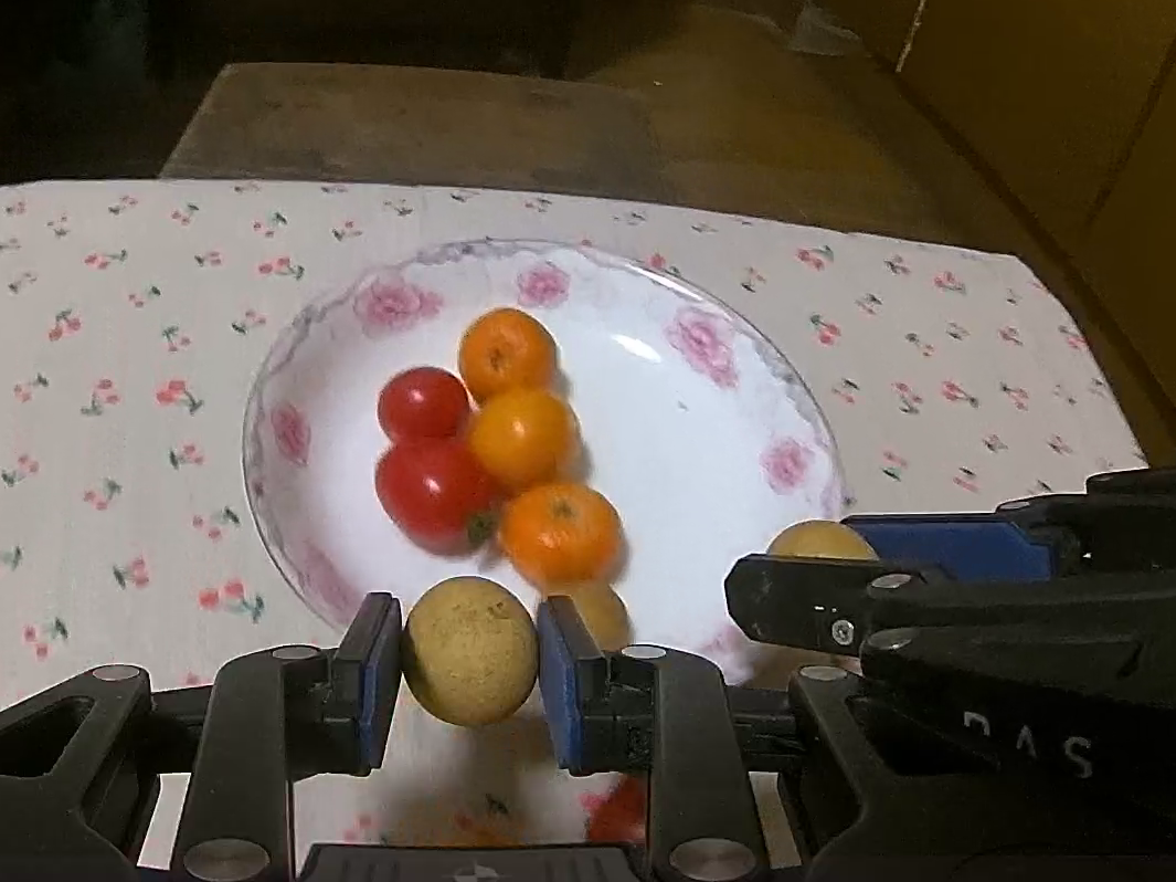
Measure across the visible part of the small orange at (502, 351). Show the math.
Real size ~ 3.2 cm
Edge pixels: (458, 363), (552, 339)
Size in the image = sqrt((552 - 458)**2 + (363 - 339)**2) = 97 px
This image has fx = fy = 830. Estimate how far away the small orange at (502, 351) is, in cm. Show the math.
Distance from the camera = focal length * real size / size in the image = 830 * 3.2 / 97 = 27.4 cm
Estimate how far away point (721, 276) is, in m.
0.36
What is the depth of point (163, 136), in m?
0.83
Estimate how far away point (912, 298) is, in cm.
36.2
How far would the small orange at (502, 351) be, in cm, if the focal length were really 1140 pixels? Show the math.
Distance from the camera = focal length * real size / size in the image = 1140 * 3.2 / 97 = 37.6 cm
